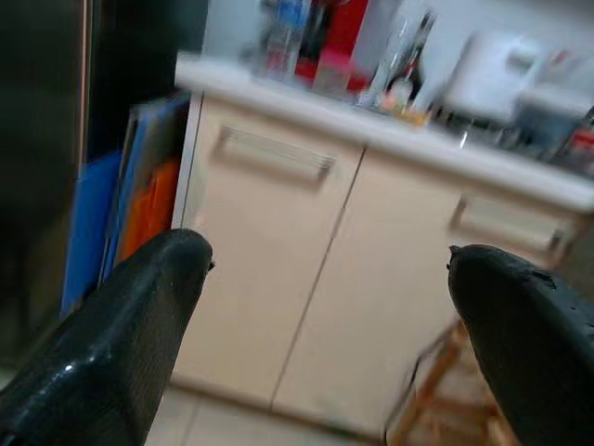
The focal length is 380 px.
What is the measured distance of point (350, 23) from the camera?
2.818ft

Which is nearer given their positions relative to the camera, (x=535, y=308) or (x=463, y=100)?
(x=535, y=308)

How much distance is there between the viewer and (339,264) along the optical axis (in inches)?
27.33

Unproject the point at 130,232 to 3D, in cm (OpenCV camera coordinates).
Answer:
(-28.6, 2.6, 63.8)

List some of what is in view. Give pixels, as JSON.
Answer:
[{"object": "cream cabinet", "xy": [277, 307]}]

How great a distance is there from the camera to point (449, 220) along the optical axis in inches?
25.44

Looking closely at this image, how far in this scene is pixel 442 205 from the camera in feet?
2.09

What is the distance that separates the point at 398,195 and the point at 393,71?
52.0 cm

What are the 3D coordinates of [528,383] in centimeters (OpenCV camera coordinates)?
(4.4, 3.2, 7.2)

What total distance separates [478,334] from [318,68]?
2.899ft

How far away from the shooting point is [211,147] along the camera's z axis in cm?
62.9

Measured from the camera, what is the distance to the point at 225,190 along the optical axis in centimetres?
65.5

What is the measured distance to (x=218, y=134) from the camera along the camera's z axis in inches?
24.28

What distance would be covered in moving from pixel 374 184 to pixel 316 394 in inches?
19.33

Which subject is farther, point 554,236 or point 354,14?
point 354,14

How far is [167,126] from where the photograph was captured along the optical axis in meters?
0.59

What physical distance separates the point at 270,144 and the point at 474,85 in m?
0.55

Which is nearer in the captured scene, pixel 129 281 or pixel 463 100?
pixel 129 281
